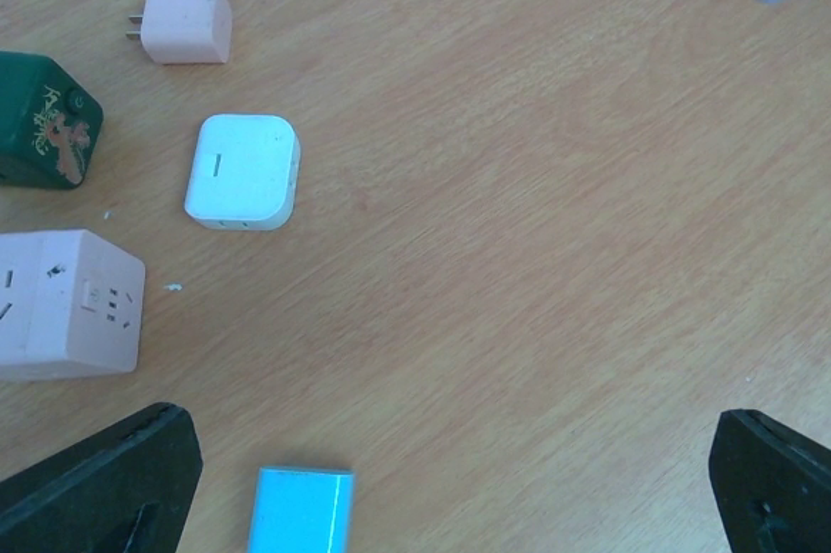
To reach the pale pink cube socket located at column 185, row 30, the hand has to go left.
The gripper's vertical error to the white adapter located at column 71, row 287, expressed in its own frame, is 5.0 cm down.
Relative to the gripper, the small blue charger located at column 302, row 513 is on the left.
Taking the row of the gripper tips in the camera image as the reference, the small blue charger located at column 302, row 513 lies below it.
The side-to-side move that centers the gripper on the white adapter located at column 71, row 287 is 16.6 cm to the left.
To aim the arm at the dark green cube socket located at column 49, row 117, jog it 21.0 cm to the left and 0.5 cm up.
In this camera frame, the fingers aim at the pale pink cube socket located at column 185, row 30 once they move up.
